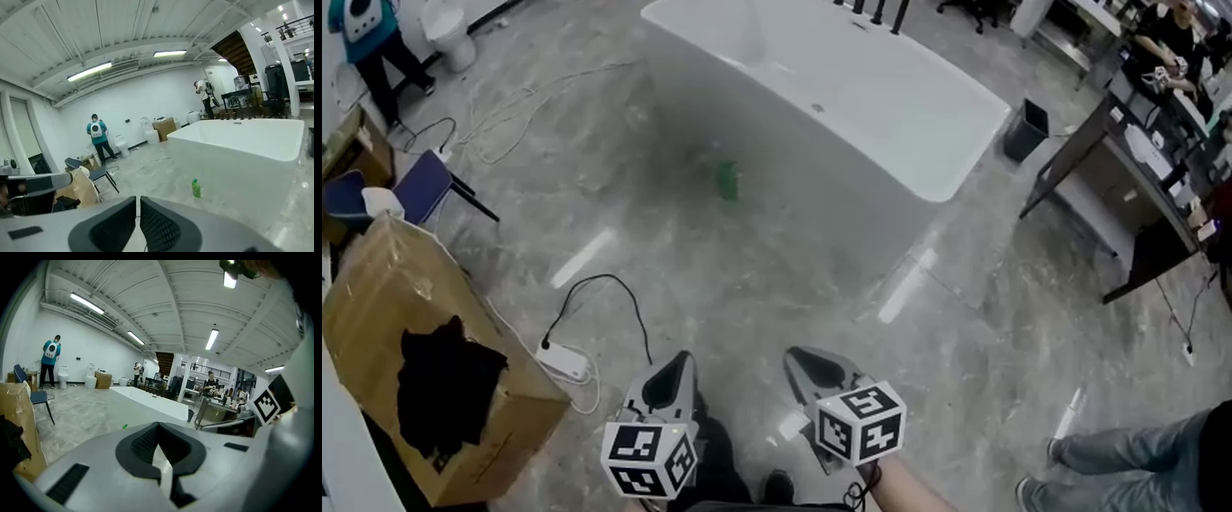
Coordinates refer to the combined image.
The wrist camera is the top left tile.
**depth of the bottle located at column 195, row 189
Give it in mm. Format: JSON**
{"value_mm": 965}

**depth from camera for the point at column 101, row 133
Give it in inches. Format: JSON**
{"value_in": 116.0}

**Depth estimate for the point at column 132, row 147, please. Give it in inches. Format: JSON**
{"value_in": 158.0}

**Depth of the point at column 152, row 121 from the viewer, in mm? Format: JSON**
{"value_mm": 4324}

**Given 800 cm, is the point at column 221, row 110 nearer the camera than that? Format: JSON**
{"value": true}

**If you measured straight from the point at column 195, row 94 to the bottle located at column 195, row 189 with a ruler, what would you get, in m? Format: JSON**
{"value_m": 4.858}

